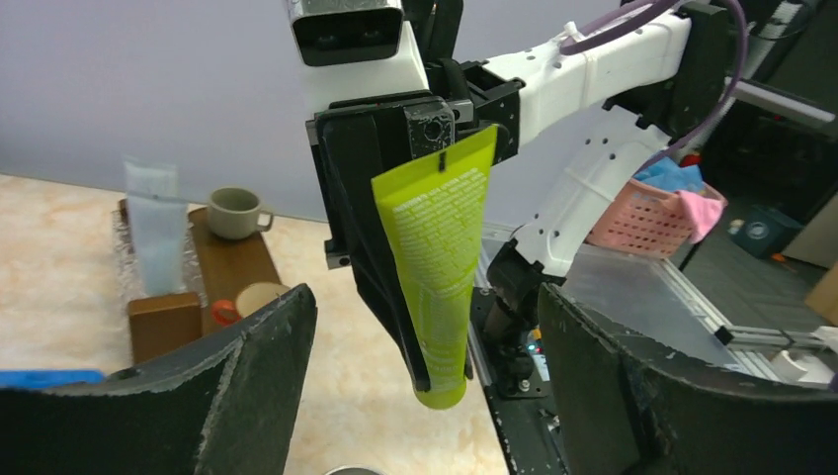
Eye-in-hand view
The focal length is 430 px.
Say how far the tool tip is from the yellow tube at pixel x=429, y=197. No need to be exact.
Something like 0.04 meters.
